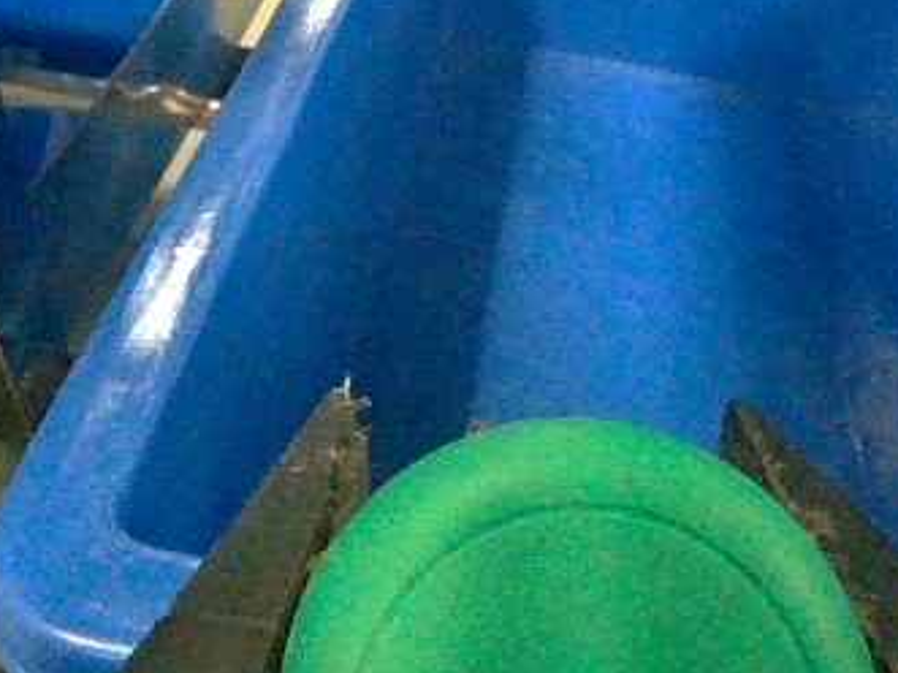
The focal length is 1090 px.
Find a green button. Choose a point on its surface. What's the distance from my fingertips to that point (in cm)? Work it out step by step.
Where the fingertips would meet: at (531, 427), depth ≈ 10.1 cm
Green button: at (576, 639), depth ≈ 6.7 cm
Forward = object depth - fingertip depth = 6.7 - 10.1 = -3.4 cm
Right of the fingertips ≈ 0.0 cm
Down from the fingertips ≈ 0.6 cm
Straight-line distance = √(forward² + right² + down²) = √((-3.4)² + 0.0² + 0.6²) = 3.5 cm
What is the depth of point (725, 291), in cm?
47.9
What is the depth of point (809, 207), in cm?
53.2
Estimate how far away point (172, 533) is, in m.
0.180
